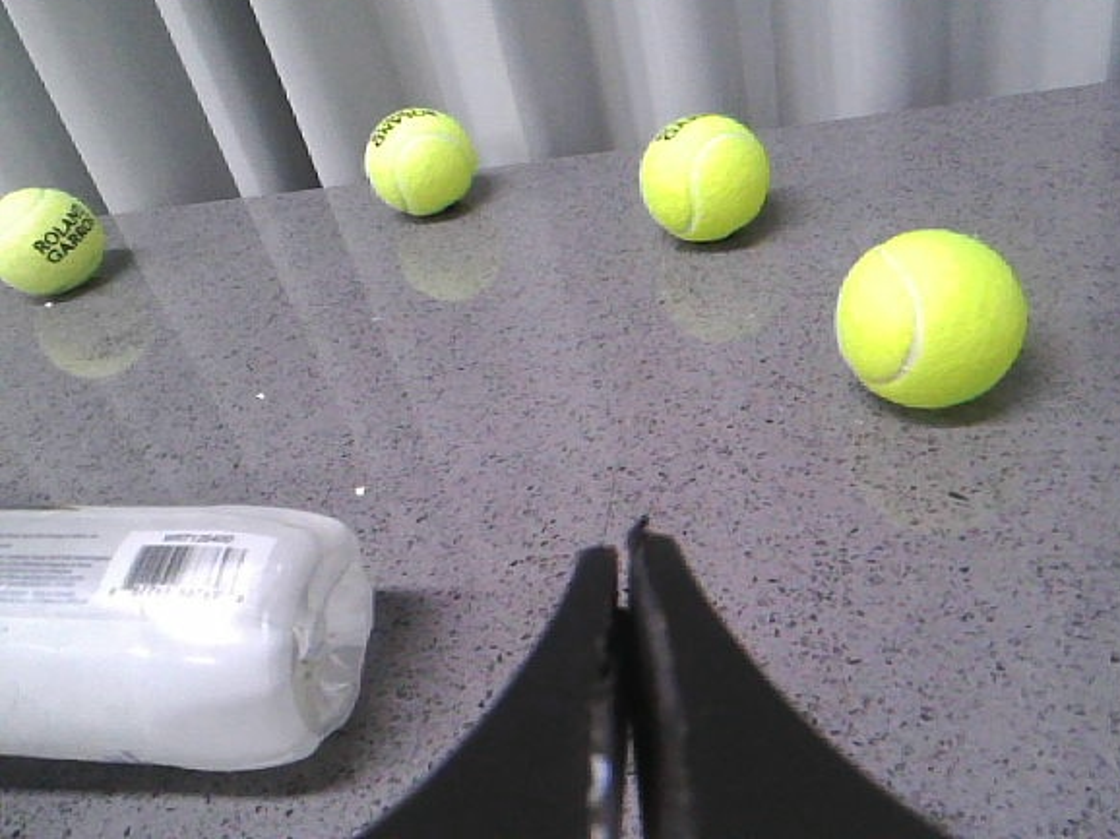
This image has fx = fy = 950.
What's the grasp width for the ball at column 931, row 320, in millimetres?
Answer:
Something like 66 millimetres.
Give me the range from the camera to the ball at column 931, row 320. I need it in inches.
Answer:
Roughly 13.1 inches.
